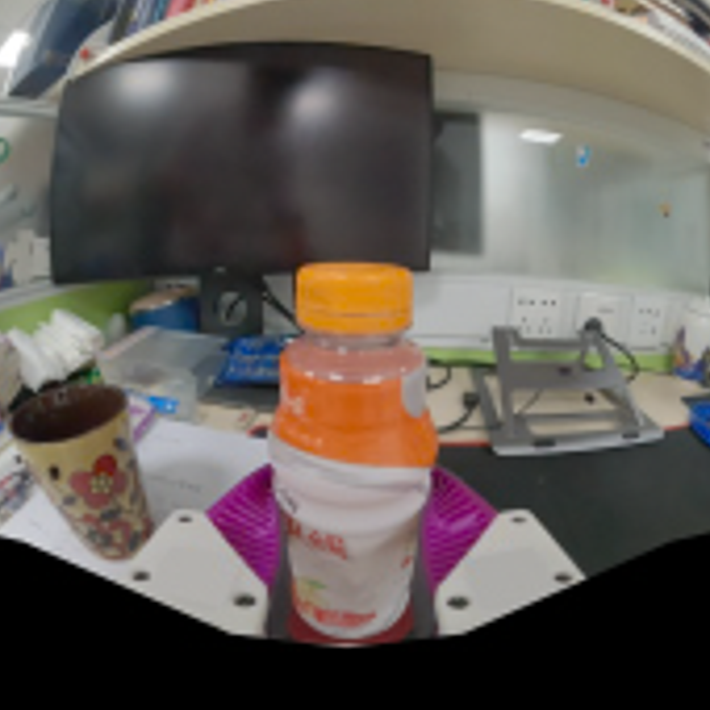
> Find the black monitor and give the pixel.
(x=244, y=173)
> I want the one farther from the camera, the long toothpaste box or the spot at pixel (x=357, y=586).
I don't see the long toothpaste box anywhere in the frame.
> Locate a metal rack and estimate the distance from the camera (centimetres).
(x=565, y=382), 40.6 cm
